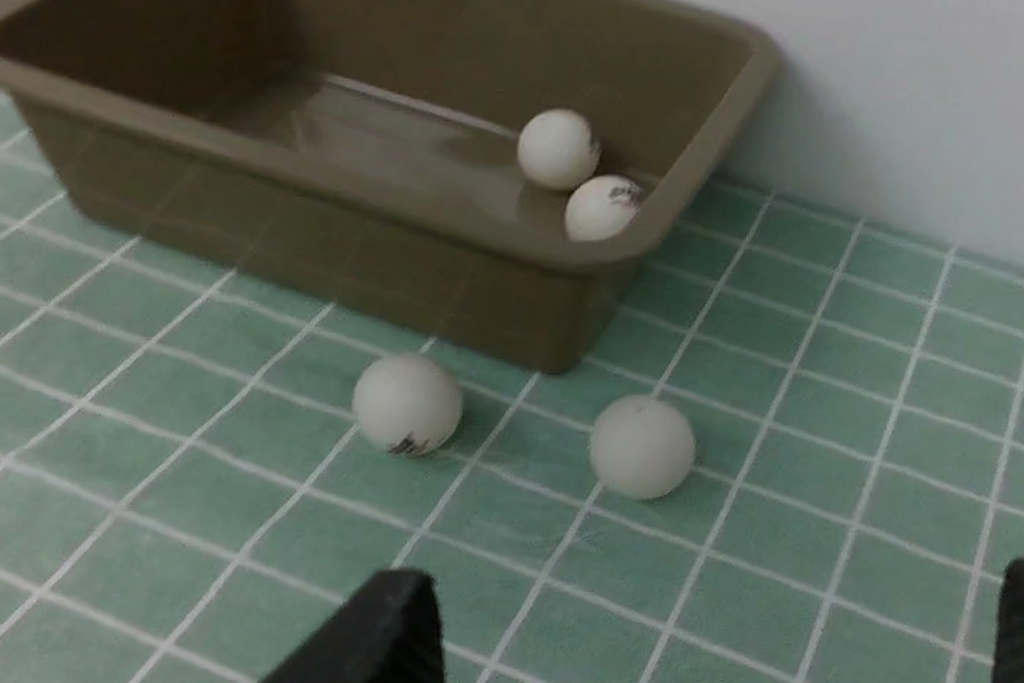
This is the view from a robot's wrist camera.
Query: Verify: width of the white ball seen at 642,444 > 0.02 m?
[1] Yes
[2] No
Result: 1
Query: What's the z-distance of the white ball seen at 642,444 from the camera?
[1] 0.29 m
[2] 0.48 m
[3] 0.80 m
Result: 2
